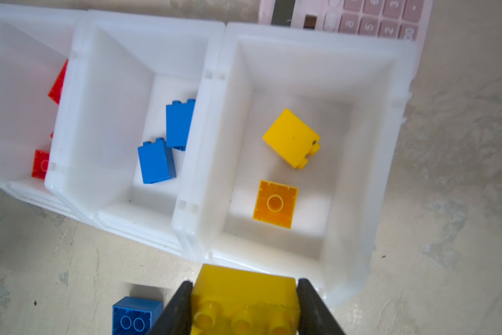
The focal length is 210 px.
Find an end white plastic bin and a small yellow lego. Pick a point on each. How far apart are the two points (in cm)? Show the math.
End white plastic bin: at (339, 78), depth: about 15.6 cm
Small yellow lego: at (291, 138), depth: about 17.5 cm
Gap across the image: about 5.1 cm
Depth gap = 17.5 - 15.6 = 1.9 cm
Distance = sqrt(gap across the image^2 + depth gap^2) = sqrt(5.1^2 + 1.9^2) = 5.4 cm
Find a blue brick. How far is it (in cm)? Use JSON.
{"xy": [135, 312], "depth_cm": 22.2}
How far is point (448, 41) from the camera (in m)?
0.184
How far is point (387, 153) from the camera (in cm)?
12.1
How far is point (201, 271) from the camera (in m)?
0.098
